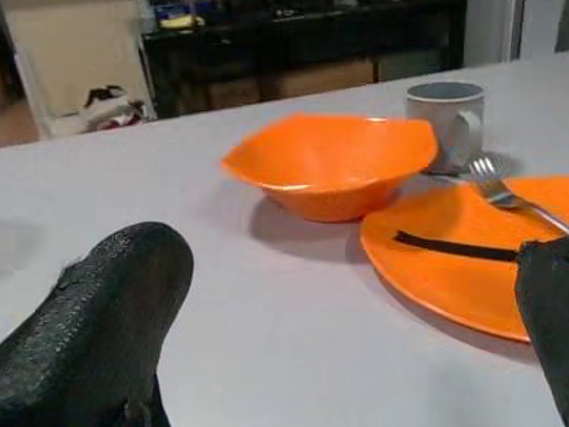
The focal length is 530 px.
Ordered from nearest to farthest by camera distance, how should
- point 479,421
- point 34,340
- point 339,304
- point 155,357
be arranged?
point 34,340
point 155,357
point 479,421
point 339,304

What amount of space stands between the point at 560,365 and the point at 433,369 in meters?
0.21

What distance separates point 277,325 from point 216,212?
17.5cm

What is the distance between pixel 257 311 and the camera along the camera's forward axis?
342 mm

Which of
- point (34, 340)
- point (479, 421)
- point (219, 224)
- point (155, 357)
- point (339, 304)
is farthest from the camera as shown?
point (219, 224)

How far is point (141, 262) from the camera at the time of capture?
82mm

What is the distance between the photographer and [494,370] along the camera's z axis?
0.894ft

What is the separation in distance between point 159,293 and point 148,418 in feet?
0.06

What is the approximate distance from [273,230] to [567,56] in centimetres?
74.0

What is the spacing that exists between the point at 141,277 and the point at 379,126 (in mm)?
447

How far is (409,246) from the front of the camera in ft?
1.25

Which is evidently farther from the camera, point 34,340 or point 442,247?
point 442,247

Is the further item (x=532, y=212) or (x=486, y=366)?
(x=532, y=212)

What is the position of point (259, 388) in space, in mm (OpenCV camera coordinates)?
(-13, 93, 281)

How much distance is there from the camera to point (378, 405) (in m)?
0.26

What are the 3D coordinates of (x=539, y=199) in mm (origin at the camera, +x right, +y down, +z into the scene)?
(205, -11, 414)

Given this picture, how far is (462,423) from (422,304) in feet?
0.26

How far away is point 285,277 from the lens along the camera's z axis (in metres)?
0.37

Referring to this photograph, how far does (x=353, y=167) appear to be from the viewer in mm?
501

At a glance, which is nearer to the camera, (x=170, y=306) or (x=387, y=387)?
(x=170, y=306)

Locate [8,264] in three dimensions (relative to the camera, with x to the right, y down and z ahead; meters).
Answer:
(-0.220, 0.041, 0.430)

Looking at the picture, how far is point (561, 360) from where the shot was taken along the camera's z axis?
0.08m

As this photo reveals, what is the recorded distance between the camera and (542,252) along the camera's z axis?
91mm
